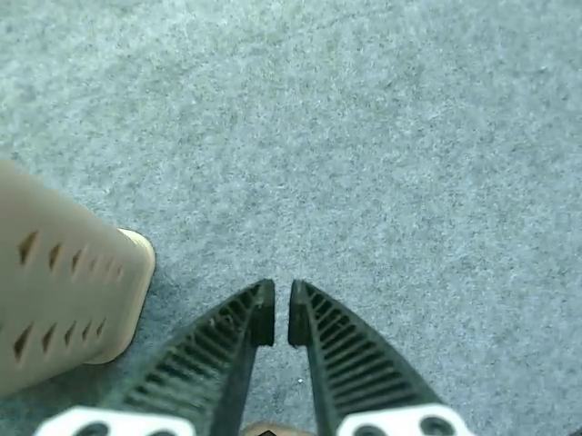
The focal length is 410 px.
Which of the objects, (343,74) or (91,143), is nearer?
(91,143)

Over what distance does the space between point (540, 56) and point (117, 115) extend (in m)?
0.28

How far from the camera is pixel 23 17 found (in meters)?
0.24

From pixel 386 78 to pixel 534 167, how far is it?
110 mm

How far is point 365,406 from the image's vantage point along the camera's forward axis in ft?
0.27

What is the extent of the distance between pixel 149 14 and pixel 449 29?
0.635 ft

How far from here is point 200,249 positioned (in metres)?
0.23

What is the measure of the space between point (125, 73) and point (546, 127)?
0.27m

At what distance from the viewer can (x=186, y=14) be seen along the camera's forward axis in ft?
0.84

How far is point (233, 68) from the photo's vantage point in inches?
9.94

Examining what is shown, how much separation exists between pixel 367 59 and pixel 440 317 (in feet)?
0.55

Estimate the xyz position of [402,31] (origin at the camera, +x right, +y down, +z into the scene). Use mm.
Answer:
(66, -124, 271)

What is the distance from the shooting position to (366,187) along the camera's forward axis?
0.25m

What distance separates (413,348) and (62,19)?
0.931ft

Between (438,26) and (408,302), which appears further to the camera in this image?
(438,26)

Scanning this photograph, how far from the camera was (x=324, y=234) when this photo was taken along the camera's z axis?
240 mm

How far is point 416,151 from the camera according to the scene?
0.841 feet

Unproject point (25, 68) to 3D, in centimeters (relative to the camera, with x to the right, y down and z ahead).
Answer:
(-16.0, -8.8, 23.8)

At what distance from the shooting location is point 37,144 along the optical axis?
231 mm

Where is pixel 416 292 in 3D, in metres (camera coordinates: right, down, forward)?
(0.067, 0.043, 0.240)
